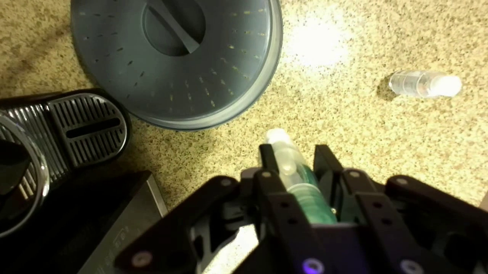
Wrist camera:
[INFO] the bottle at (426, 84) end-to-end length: 4 inches
